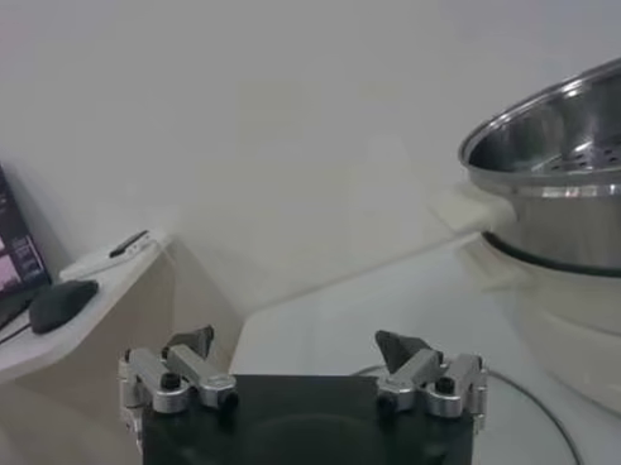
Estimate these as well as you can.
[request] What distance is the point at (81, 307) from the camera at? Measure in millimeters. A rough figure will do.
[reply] approximately 518 mm
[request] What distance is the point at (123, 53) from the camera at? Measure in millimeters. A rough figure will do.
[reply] approximately 639 mm
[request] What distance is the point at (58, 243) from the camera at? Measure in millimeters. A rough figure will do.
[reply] approximately 763 mm
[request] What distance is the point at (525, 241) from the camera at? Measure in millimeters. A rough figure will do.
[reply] approximately 323 mm
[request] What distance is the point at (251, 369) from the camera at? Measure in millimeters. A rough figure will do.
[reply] approximately 622 mm
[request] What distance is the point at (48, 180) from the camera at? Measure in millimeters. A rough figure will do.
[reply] approximately 719 mm
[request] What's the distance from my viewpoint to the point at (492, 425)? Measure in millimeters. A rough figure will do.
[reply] approximately 387 mm
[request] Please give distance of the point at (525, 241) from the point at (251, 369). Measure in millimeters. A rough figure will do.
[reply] approximately 439 mm
